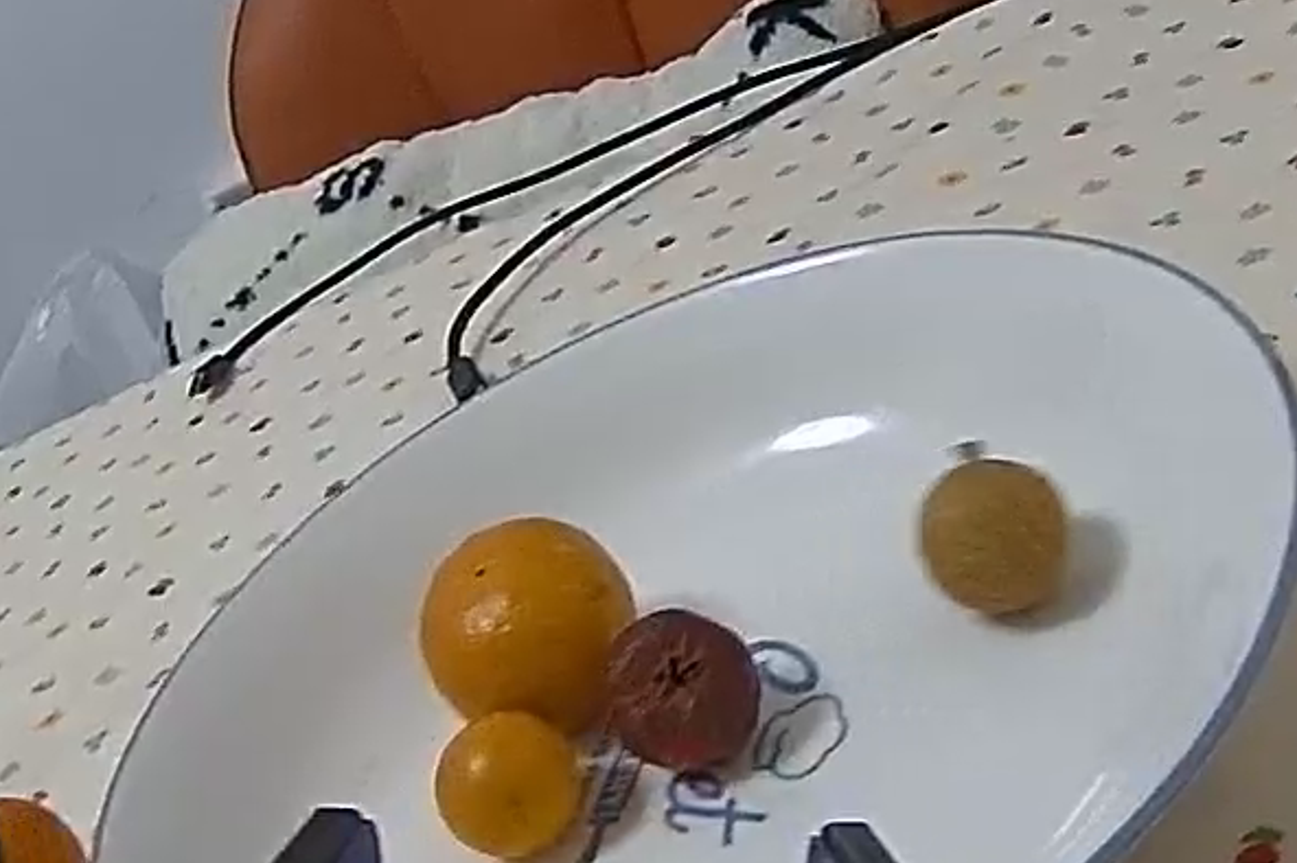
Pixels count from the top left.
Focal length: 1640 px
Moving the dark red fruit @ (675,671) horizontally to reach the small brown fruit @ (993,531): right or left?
Right

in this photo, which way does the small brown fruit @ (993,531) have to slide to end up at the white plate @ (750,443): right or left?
Left

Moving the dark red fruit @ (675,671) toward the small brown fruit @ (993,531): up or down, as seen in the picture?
Up

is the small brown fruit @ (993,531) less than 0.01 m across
No

